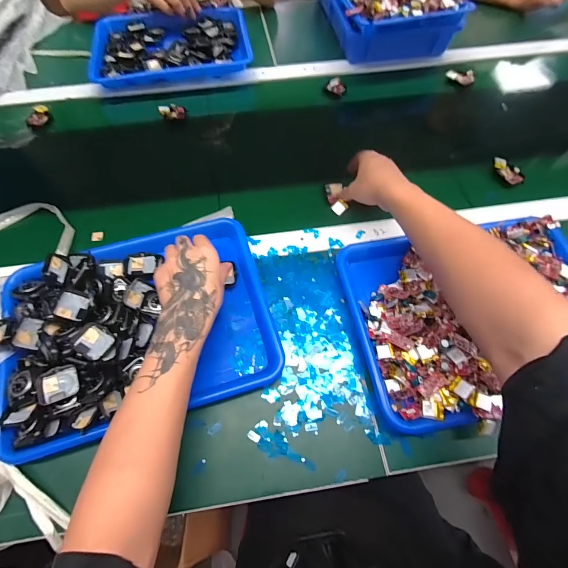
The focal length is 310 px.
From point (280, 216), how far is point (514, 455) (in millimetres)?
422

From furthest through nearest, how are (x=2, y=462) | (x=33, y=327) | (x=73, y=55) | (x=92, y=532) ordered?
(x=73, y=55) > (x=33, y=327) > (x=2, y=462) > (x=92, y=532)

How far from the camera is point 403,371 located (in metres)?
0.382

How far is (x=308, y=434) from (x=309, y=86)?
654 mm

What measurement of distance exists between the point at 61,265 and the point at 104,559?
0.344 metres

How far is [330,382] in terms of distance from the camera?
0.389 metres

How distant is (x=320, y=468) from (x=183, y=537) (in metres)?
0.594

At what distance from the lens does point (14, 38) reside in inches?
25.71

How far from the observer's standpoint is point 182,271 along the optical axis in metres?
0.355

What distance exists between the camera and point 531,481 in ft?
0.732

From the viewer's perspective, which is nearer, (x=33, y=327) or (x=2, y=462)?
(x=2, y=462)

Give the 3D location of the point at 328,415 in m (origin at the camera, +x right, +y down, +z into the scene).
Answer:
(0.054, 0.160, 0.374)

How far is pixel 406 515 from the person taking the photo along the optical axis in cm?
43.9

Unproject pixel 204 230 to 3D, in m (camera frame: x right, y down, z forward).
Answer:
(-0.119, -0.077, 0.453)

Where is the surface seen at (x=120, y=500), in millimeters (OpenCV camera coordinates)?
(-128, 169, 234)

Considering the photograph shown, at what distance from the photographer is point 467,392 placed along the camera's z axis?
345mm

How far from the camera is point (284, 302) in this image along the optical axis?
1.420ft

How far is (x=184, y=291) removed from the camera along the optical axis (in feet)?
1.113

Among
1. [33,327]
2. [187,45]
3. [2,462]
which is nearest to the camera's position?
[2,462]

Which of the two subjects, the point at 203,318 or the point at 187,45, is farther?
the point at 187,45

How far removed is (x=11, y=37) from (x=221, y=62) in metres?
0.466

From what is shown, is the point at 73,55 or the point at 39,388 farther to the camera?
the point at 73,55

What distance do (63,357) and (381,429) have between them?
0.382 metres
